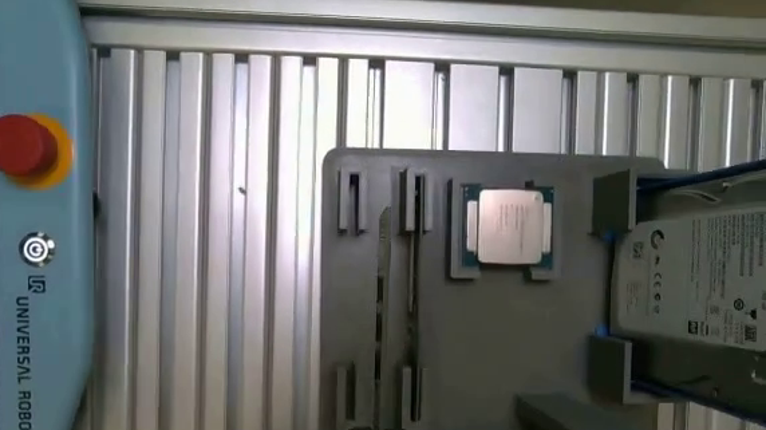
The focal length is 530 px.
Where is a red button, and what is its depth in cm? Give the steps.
Pixel: (20, 145)
Opposite edges: (2, 170), (38, 123)
Size in the image = √((38 - 2)² + (170 - 123)²) = 59 px
Physical size ≈ 2.8 cm
Distance = focal length · physical size / size in the image = 530 · 2.8 / 59 = 25.2 cm
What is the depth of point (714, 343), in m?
0.23
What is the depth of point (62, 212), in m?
0.27
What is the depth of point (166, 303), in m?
0.31
